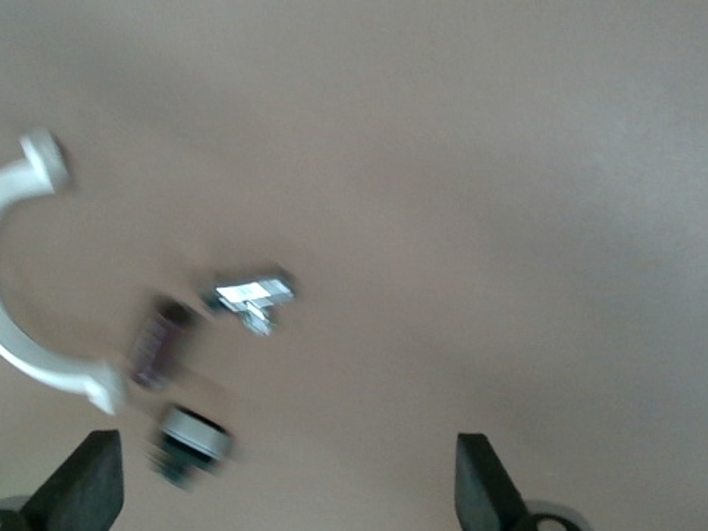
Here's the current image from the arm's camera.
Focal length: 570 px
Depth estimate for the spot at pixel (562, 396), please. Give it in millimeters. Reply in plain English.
From the viewpoint of this photo, the spot at pixel (562, 396) is 417 mm away.

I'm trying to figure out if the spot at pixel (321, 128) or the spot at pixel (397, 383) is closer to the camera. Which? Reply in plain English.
From the camera's viewpoint, the closer of the spot at pixel (321, 128) and the spot at pixel (397, 383) is the spot at pixel (321, 128).

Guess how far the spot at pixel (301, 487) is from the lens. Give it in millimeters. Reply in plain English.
The spot at pixel (301, 487) has a depth from the camera of 460 mm.

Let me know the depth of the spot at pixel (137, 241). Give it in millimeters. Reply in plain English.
The spot at pixel (137, 241) has a depth from the camera of 389 mm.

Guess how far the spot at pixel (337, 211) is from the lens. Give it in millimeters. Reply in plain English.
The camera is separated from the spot at pixel (337, 211) by 375 mm.

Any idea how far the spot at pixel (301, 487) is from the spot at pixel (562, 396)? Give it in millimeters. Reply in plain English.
The spot at pixel (562, 396) lies at a distance from the spot at pixel (301, 487) of about 214 mm.

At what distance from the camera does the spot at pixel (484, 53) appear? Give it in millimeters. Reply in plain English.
By my estimate, the spot at pixel (484, 53) is 335 mm from the camera.

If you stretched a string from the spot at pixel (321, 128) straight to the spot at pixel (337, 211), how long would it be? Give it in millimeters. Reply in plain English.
Measured point to point, the spot at pixel (321, 128) and the spot at pixel (337, 211) are 55 mm apart.

